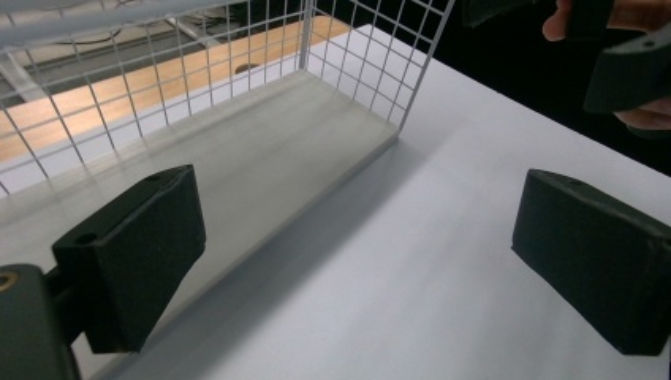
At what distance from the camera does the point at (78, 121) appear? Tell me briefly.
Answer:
About 0.344 metres.
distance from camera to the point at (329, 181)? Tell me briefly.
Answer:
That's 0.311 metres.
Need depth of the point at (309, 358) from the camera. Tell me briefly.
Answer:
Around 0.223 metres.
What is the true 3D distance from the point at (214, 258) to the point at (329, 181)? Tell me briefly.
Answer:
About 0.121 metres apart.
